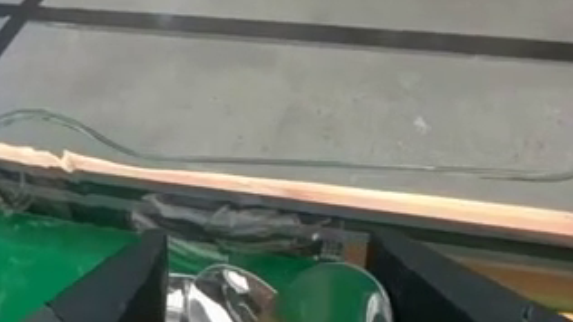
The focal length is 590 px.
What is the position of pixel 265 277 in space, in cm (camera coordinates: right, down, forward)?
(-1.0, 5.1, 26.2)

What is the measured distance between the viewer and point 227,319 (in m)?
0.231

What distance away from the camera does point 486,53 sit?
1.520 m

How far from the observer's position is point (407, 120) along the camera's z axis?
1.409 metres

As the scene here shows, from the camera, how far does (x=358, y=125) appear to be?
140.8cm

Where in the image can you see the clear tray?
[13,136]

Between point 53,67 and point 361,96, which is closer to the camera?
point 361,96

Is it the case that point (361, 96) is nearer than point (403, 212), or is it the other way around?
point (403, 212)

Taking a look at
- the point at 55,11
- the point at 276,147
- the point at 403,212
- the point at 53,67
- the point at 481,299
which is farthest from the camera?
the point at 55,11

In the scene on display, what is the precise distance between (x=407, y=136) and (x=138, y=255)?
1.323m

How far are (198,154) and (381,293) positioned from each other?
1.309m

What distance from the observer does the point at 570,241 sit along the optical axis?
0.252 m

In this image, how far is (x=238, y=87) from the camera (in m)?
1.515

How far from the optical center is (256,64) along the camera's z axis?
5.133 ft

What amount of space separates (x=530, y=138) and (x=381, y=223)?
1.185 m

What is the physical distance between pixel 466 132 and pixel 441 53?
0.875ft

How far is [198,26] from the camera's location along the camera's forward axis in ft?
5.535

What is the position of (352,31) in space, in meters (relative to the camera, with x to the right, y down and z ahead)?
(0.174, -0.350, 1.617)
